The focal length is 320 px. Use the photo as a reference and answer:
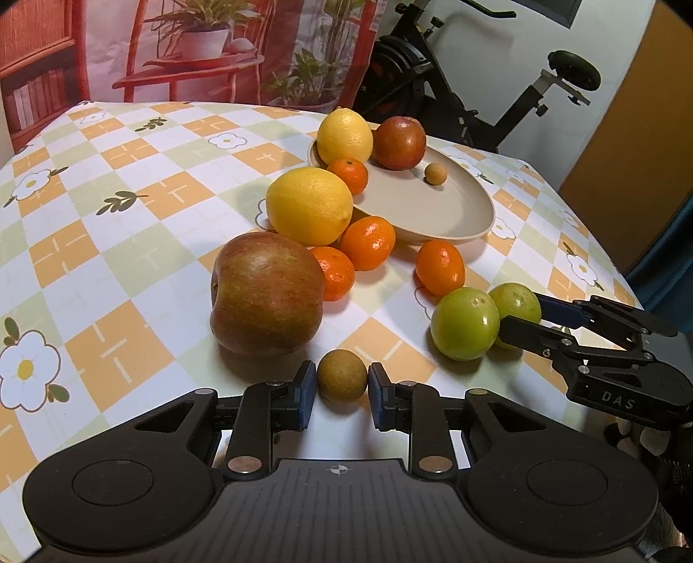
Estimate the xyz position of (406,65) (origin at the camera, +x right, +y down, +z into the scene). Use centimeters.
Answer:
(26.3, -91.1, 103.8)

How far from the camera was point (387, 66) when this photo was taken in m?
1.085

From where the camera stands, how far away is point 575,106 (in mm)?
910

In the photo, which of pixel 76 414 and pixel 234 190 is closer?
pixel 76 414

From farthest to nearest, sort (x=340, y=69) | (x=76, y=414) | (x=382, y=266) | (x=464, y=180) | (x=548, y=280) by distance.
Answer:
(x=340, y=69)
(x=464, y=180)
(x=548, y=280)
(x=382, y=266)
(x=76, y=414)

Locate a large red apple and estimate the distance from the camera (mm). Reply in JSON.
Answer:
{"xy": [267, 293], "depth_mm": 139}

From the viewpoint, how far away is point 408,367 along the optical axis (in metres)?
0.196

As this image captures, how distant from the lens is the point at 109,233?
0.660ft

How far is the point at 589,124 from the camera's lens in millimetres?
908

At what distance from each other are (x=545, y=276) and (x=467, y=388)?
0.631 feet

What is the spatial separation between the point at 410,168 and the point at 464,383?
241 millimetres

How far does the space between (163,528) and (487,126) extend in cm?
129.8

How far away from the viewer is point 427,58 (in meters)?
0.995

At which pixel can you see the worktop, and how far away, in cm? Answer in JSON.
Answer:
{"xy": [130, 217], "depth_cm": 21.6}

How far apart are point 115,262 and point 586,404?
1.003ft

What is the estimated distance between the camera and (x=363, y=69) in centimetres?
106.8

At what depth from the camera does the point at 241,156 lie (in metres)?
0.301

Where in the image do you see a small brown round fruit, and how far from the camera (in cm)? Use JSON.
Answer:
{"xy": [342, 375], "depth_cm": 15.2}

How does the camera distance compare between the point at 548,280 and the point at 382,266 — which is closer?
the point at 382,266

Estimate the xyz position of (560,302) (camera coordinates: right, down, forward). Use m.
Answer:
(0.169, 0.006, 0.208)
